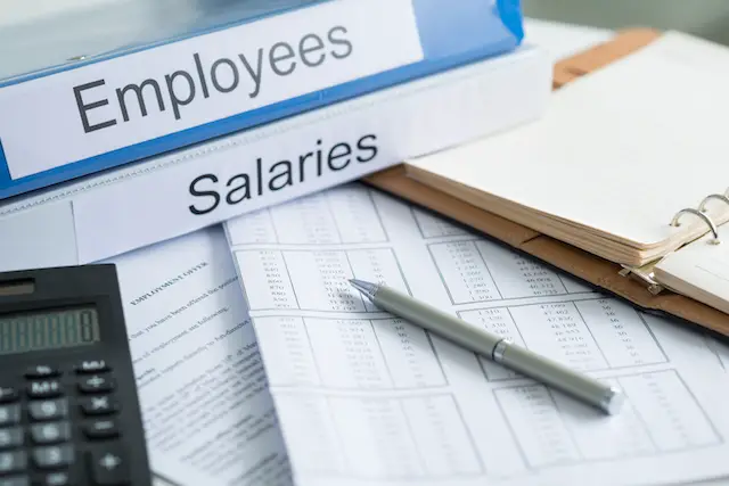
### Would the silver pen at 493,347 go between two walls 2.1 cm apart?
yes

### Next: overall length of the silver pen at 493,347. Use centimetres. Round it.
13

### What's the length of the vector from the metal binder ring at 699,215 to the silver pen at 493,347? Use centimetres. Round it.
12

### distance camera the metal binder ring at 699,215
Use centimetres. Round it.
63

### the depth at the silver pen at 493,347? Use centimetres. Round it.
59

